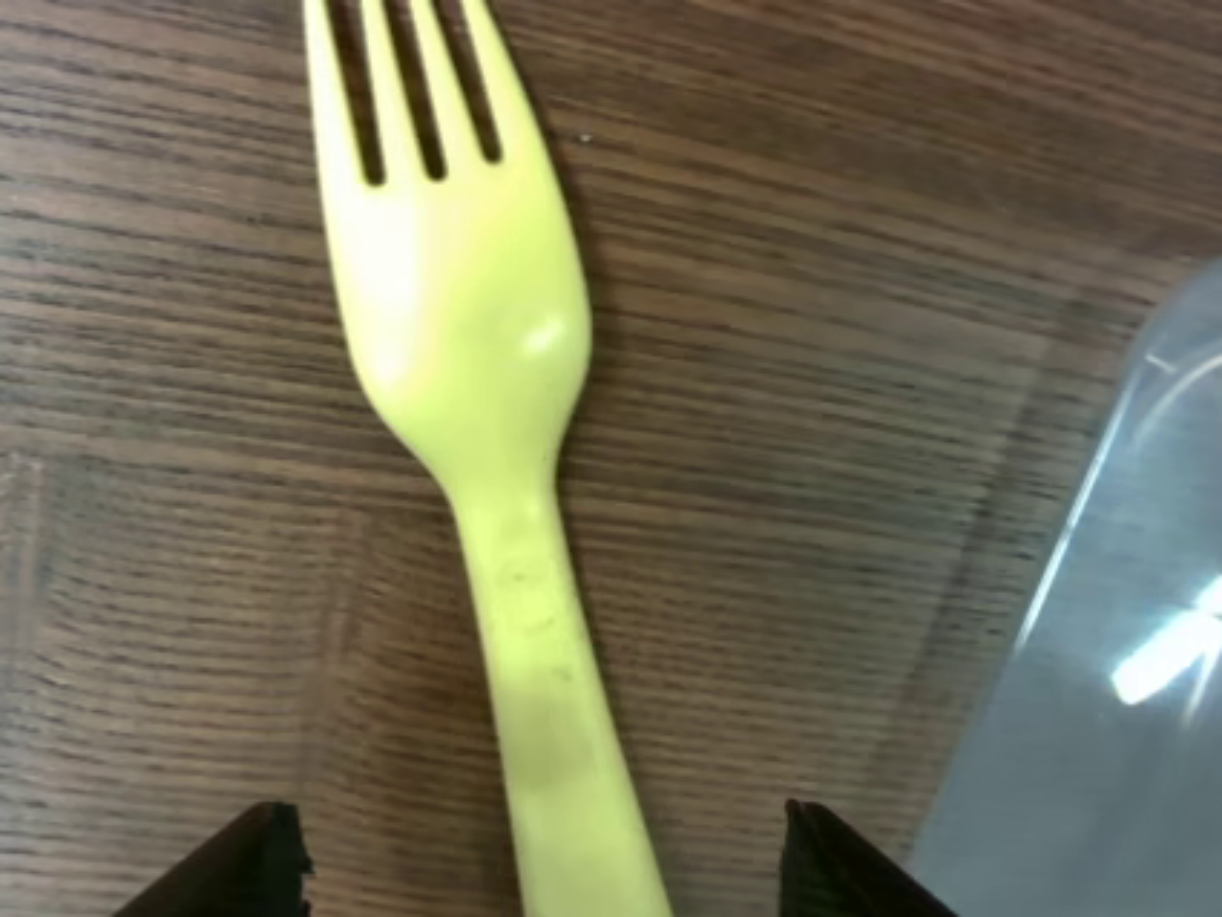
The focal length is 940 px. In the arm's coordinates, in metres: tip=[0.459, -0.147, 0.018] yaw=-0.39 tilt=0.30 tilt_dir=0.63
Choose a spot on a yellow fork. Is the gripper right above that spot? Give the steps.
Yellow fork: at (452, 248)
Where the gripper would land: (514, 765)
Gap right in the picture ~ -0.007 m
Gap up in the picture ~ 0.061 m
Picture right, in the arm's axes = (cos(yaw), sin(yaw)) = (cos(-0.39), sin(-0.39)) = (0.925, -0.380)
Picture up, in the arm's axes = (-sin(yaw), cos(yaw)) = (0.380, 0.925)
Move = gap right * picture right + gap up * picture up = -0.007 * (0.925, -0.380) + 0.061 * (0.380, 0.925) = (0.017, 0.059) m
New position = tip + move = (0.459, -0.147) + (0.017, 0.059) = (0.476, -0.088) m
Length of the move = sqrt(0.017**2 + 0.059**2) = 0.061 m
Lined up (within 0.02 m)? 0.061 >= 0.02, so no
